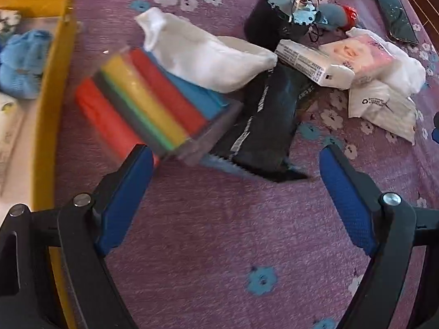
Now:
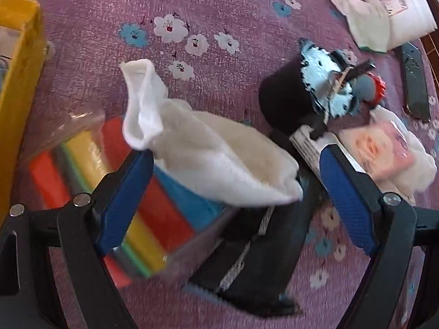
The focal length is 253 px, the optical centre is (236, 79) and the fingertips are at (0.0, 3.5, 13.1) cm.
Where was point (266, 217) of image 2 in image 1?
[262, 98]
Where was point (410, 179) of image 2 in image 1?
[400, 80]
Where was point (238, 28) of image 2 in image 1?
out of view
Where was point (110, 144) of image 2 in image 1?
[137, 62]
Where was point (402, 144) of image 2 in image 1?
[379, 48]
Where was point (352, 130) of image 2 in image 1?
[329, 44]
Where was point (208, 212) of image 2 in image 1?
[215, 104]
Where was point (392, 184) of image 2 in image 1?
[379, 81]
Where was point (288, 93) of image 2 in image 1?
[262, 18]
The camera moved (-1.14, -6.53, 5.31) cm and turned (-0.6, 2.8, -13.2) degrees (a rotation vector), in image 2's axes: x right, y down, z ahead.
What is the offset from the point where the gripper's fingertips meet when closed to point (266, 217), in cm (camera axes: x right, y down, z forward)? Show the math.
In image 1: (262, 98)
Lens distortion: too large to triangulate
Depth ~ 12.9 cm
Right of the camera ~ 1.7 cm
Down from the camera ~ 8.0 cm
Offset = (right, down, depth) - fingertips = (1.7, 8.0, 12.9) - (0.0, 3.5, 13.1) = (1.7, 4.5, -0.2) cm
Is that point where the fingertips would close? no
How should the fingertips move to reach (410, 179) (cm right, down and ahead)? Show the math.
In image 1: (400, 80)
Lens distortion: too large to triangulate
Depth ~ 20.6 cm
Right of the camera ~ 18.4 cm
Down from the camera ~ 10.7 cm
Offset = (right, down, depth) - fingertips = (18.4, 10.7, 20.6) - (0.0, 3.5, 13.1) = (18.4, 7.2, 7.5) cm
Is that point where the fingertips would close? no
